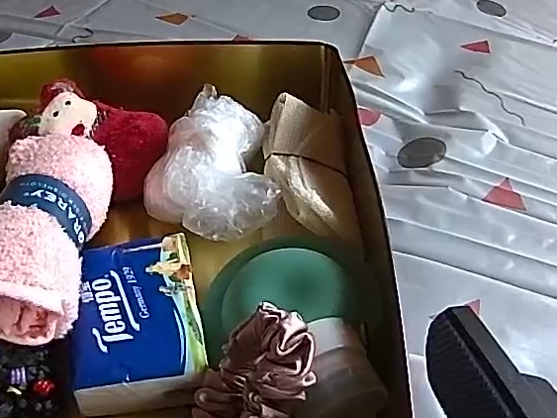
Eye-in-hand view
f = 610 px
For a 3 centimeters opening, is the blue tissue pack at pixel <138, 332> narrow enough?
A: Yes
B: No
B
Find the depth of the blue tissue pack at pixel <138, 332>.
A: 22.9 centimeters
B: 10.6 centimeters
A
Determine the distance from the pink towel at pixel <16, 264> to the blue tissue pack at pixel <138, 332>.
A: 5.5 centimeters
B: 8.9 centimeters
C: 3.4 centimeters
A
